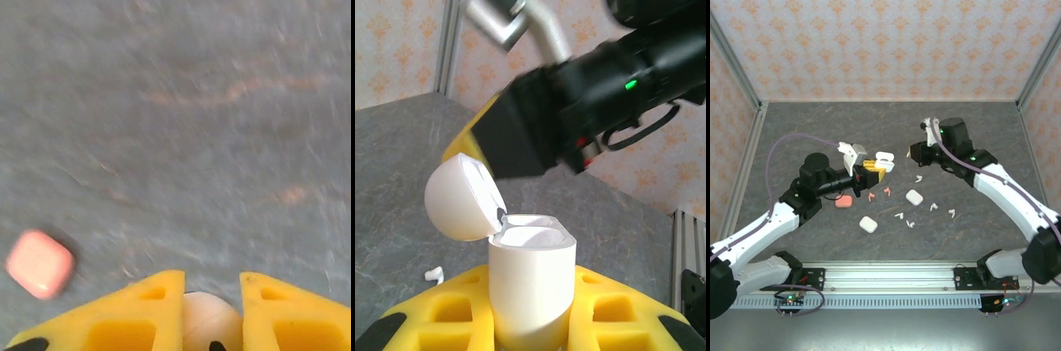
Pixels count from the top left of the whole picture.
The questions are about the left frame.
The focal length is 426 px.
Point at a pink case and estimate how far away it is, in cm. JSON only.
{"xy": [39, 263], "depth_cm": 35.9}
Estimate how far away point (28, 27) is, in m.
0.542
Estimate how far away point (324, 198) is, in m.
0.318
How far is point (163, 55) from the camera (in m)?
0.438
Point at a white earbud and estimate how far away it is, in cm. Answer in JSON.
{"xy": [213, 340], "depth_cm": 8.4}
